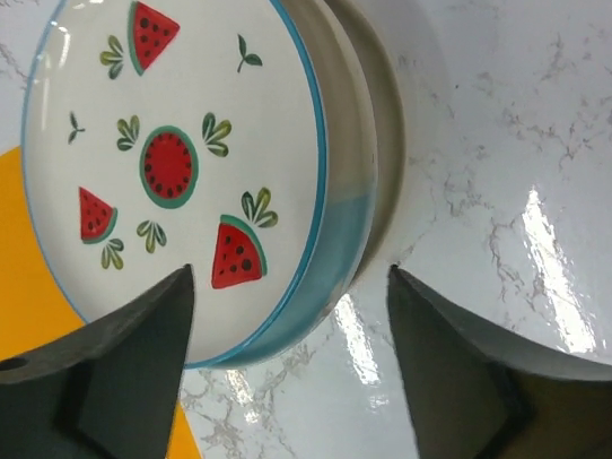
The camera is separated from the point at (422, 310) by 10.7 centimetres.
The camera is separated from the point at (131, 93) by 23.1 centimetres.
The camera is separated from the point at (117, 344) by 8.5 centimetres.
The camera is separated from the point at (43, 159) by 26.1 centimetres.
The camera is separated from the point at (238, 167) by 20.1 centimetres.
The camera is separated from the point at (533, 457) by 6.3 centimetres.
